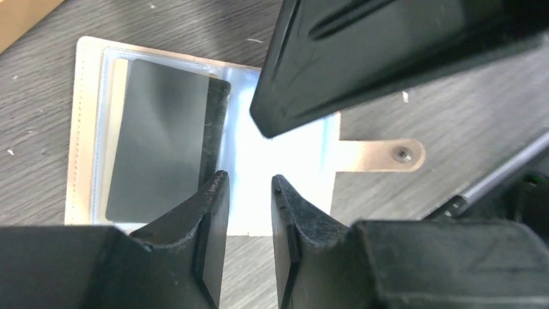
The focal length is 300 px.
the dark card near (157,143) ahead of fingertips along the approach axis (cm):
2.8
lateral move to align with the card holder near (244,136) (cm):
0.3 to the left
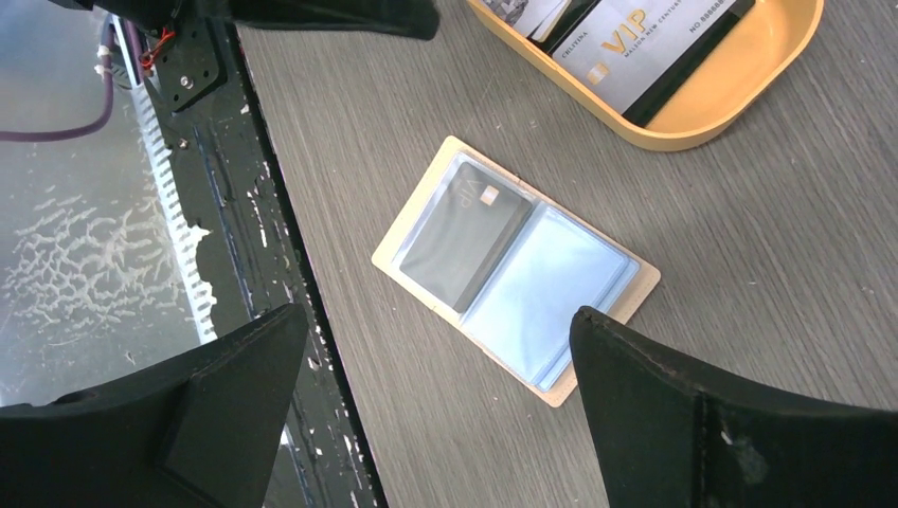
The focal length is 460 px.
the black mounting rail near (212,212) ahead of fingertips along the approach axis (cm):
20.2
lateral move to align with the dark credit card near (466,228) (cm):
1.8 to the right
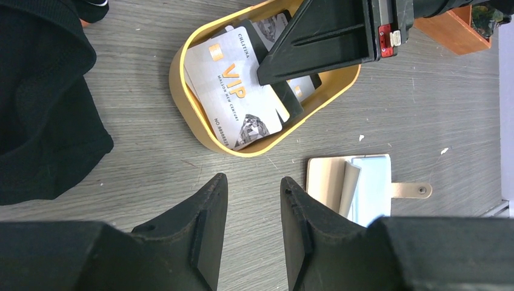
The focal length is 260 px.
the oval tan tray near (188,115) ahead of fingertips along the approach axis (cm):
5.7
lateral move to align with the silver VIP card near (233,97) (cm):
1.5 to the left
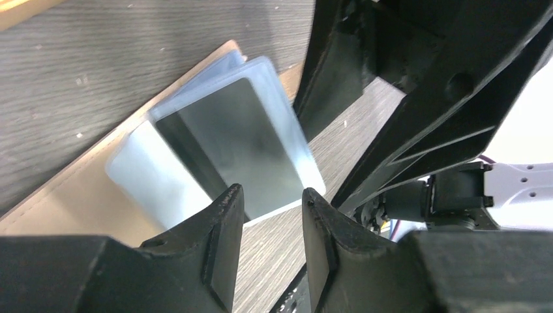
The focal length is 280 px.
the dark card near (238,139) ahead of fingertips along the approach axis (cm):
2.3
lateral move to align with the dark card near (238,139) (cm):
1.8 to the left
